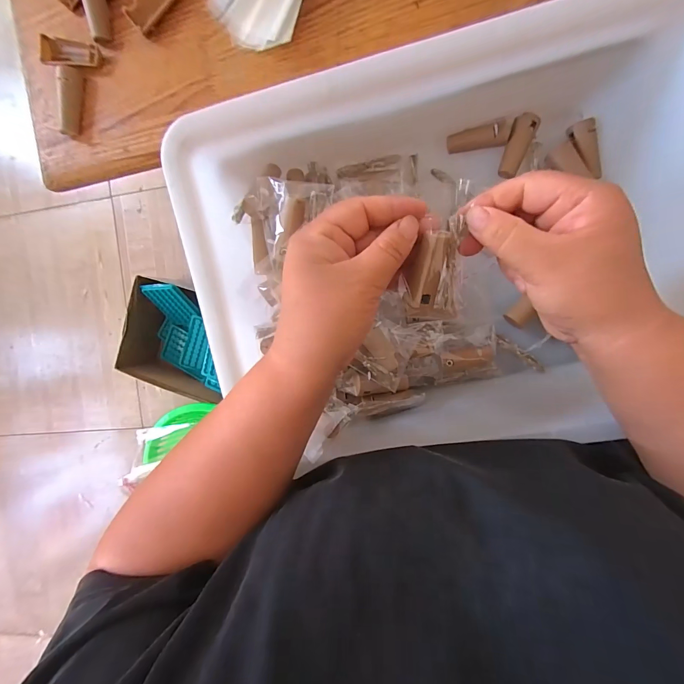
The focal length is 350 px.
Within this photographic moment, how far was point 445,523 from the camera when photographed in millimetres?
185

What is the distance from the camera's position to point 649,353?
0.183 metres

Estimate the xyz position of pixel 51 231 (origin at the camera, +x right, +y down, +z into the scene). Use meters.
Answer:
(-0.756, -0.287, 0.907)

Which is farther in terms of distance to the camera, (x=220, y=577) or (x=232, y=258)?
(x=232, y=258)

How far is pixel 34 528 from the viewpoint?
41.39 inches

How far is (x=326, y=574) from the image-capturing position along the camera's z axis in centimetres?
17.2

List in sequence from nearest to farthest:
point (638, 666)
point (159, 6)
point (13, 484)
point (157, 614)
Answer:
point (638, 666) → point (157, 614) → point (159, 6) → point (13, 484)

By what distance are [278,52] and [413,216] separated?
180 mm

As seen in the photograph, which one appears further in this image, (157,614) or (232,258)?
(232,258)

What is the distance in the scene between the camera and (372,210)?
209mm

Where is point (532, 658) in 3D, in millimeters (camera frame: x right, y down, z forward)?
(77, 128, 141)

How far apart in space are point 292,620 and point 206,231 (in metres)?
0.255

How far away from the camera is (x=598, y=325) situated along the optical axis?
189mm

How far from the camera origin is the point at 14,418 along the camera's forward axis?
1.008 metres

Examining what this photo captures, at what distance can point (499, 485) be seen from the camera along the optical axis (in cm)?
19.4

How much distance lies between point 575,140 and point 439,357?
224 millimetres

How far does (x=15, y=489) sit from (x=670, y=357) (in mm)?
1441

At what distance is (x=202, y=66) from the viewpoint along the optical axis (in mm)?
278

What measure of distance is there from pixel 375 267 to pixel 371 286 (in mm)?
11

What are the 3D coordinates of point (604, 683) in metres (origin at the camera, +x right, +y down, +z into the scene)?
(0.097, 0.126, 0.129)

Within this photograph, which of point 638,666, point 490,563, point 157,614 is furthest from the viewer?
point 157,614

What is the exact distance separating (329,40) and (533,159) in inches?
7.87

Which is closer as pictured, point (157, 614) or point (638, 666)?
point (638, 666)
